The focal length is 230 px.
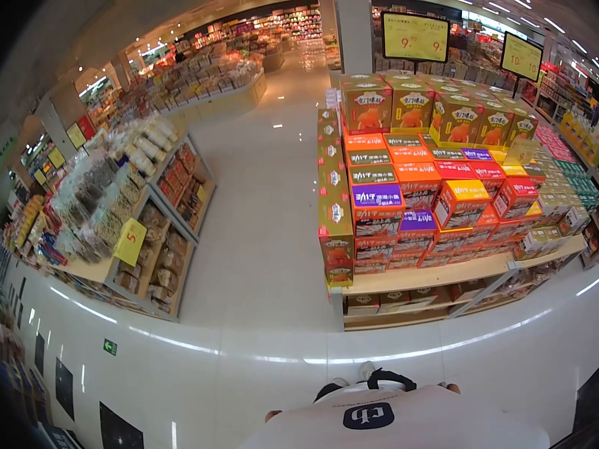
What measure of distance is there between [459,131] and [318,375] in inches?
59.86

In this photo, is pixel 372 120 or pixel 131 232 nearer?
pixel 372 120

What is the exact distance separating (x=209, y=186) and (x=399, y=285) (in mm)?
2292

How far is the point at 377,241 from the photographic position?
592mm

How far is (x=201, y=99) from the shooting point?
3.511 metres

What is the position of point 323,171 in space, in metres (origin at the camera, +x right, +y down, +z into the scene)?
(0.071, -0.160, 0.675)

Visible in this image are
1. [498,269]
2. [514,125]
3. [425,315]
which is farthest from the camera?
[425,315]

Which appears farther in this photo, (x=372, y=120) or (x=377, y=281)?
(x=377, y=281)

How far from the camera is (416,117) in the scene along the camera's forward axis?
1.931 feet

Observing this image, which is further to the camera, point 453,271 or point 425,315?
point 425,315

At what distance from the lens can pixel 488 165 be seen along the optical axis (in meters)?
0.503

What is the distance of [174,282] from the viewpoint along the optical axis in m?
1.720

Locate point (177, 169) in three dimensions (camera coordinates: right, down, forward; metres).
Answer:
(-1.079, -0.480, 1.785)

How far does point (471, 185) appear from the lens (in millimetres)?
464

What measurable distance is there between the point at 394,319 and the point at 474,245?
77.3 centimetres

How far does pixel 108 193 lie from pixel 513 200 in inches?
79.95

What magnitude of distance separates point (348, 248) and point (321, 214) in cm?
11.2

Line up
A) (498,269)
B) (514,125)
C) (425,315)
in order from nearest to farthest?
1. (514,125)
2. (498,269)
3. (425,315)

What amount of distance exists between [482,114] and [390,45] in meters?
0.470

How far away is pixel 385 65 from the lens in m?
3.037

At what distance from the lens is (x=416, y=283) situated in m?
0.708

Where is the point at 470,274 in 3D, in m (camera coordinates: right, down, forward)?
(0.665, 0.200, 0.701)

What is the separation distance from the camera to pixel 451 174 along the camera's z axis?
50.2cm
